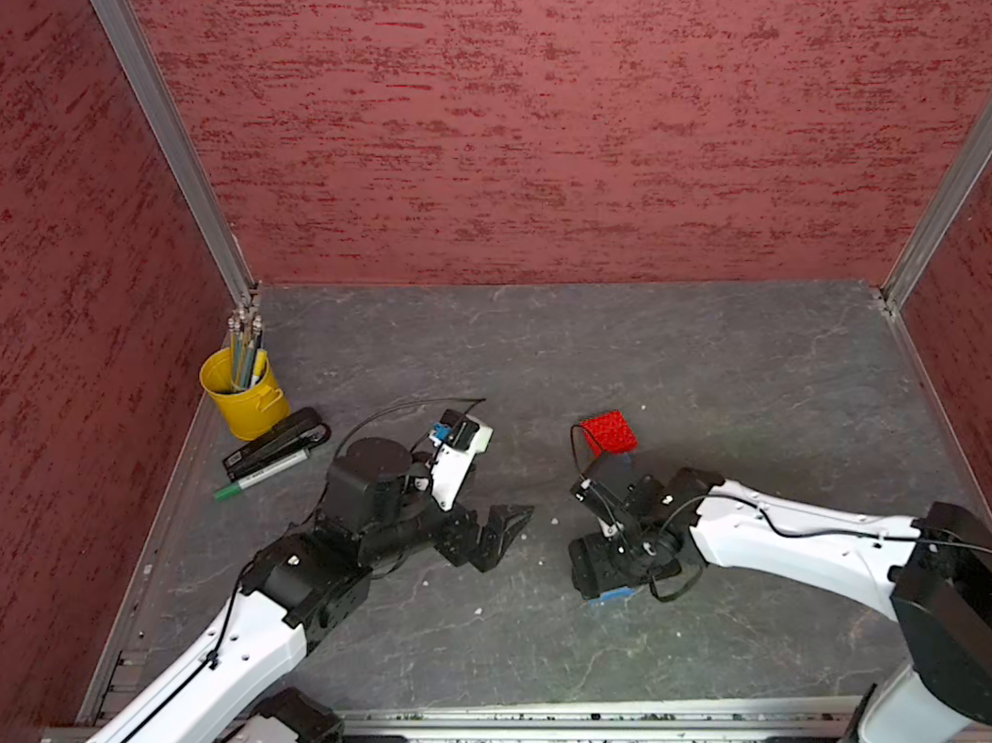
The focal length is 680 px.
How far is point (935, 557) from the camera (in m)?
0.507
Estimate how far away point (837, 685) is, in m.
0.820
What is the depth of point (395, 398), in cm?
108.1
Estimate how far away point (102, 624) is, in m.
0.880
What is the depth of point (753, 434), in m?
1.043
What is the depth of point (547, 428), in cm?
105.2
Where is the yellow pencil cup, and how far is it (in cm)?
(250, 412), 98.2 cm
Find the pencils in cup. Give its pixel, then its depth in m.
(248, 353), 0.956 m
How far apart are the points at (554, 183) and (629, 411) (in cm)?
38.2
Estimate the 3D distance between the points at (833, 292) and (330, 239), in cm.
90.4
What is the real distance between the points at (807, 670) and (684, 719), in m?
0.162
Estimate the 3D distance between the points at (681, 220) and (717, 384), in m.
0.281
